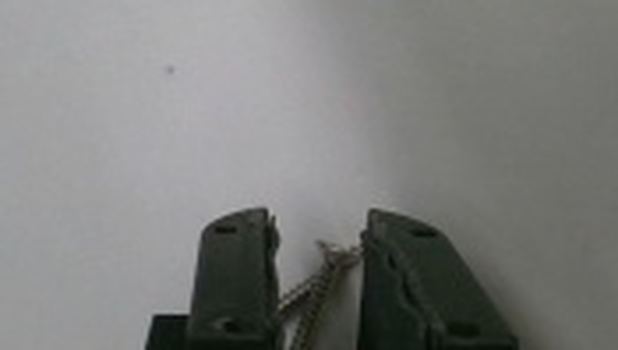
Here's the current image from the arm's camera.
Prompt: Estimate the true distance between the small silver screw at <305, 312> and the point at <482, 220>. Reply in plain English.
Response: About 3.1 cm.

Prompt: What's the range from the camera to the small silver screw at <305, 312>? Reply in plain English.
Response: Looks like 11.9 cm.

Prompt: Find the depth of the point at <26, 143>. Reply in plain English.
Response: About 13.1 cm.

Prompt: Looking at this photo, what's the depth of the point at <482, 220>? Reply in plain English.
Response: It's 12.3 cm away.

